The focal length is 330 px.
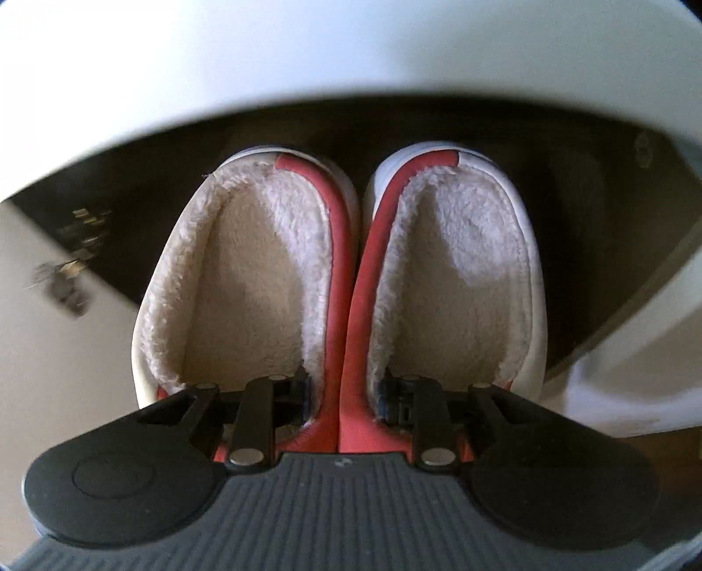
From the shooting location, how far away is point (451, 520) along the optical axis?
41mm

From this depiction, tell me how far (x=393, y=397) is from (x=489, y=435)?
0.040 meters

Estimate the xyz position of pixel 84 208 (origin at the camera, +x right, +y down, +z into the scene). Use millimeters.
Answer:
(-307, -98, 277)

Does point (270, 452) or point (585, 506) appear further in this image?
point (270, 452)

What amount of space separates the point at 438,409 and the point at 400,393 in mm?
23

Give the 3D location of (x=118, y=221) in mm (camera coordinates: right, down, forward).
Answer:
(-276, -85, 312)

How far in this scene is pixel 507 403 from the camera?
0.263 feet

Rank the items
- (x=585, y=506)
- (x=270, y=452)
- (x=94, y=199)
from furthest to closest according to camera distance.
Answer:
1. (x=94, y=199)
2. (x=270, y=452)
3. (x=585, y=506)

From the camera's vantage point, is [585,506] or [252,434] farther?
[252,434]

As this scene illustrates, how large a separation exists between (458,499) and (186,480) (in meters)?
0.049

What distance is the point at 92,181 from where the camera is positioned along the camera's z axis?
277mm

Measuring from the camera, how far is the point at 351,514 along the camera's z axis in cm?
4.4

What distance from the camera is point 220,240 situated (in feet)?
0.509

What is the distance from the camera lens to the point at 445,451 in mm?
60

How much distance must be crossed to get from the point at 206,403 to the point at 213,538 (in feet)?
0.159

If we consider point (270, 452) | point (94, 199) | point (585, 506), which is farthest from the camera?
point (94, 199)

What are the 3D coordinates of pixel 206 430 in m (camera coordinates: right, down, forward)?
(-0.037, 0.035, 0.074)

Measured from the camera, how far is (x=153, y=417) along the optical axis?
0.235ft

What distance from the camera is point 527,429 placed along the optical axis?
0.063 metres

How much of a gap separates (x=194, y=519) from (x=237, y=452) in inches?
0.83

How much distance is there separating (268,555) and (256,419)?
41 mm

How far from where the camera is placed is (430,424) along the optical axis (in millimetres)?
72
